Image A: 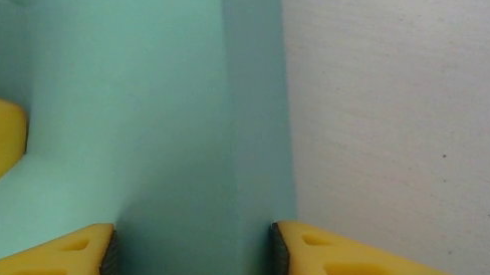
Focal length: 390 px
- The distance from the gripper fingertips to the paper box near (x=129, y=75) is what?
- About 0.043 m straight-line.
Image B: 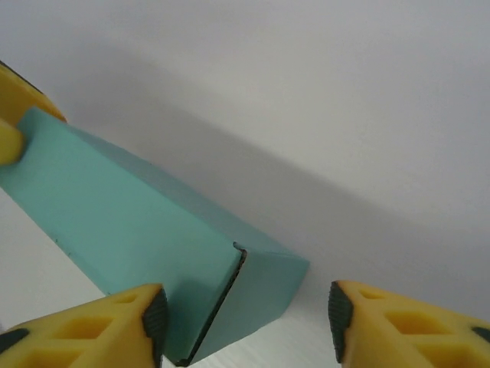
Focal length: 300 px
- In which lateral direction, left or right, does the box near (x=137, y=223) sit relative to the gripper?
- My answer: left.
